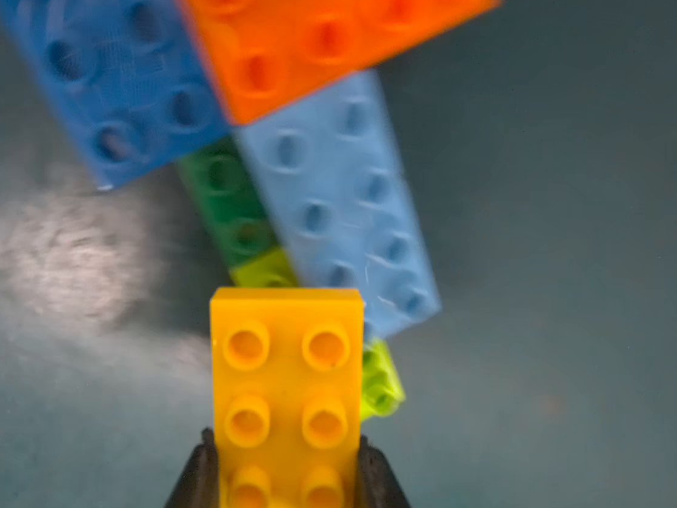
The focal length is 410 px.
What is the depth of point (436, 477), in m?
0.16
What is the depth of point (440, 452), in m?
0.16
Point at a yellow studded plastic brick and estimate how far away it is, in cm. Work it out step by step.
Pixel: (285, 336)
Edges: (215, 437), (358, 441)
Size in the image = √((358 − 215)² + (441 − 437)²) = 143 px
True size ≈ 3.0 cm
Distance = focal length × true size / size in the image = 410 × 3.0 / 143 = 8.6 cm
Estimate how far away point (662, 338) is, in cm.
16.0
